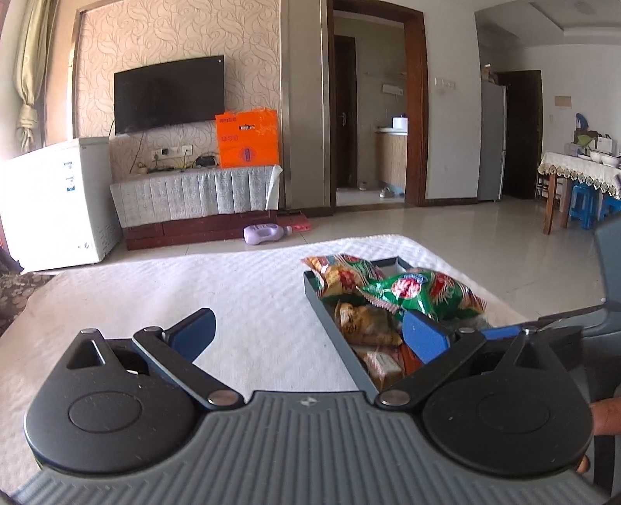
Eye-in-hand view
quick q: the point at column 214, row 131 farther from cam than the point at column 391, row 100? Return JSON.
Answer:
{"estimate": false}
Depth reading at the point at column 450, row 142 (cm)? Return JSON.
Answer:
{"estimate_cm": 279}
How much farther away does the point at column 536, row 199 sit than the point at column 452, row 38 (cm)? Return JSON.
Answer:
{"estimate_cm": 124}
the depth at the point at column 218, row 96 (cm)? Return JSON.
Answer:
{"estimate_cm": 202}
What's the spatial distance between the point at column 391, row 100 and the point at column 536, row 199 (cm)? Return JSON.
Answer:
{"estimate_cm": 280}
